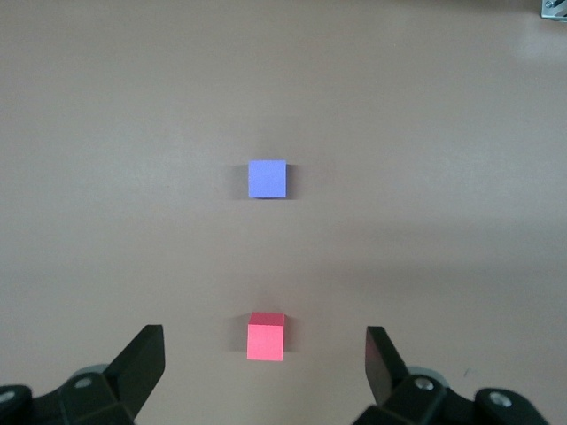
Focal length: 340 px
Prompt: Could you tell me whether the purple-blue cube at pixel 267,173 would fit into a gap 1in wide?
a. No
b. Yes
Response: a.

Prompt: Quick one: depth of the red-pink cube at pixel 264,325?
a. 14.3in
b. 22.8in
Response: b.

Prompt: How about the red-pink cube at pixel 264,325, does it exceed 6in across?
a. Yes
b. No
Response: b.

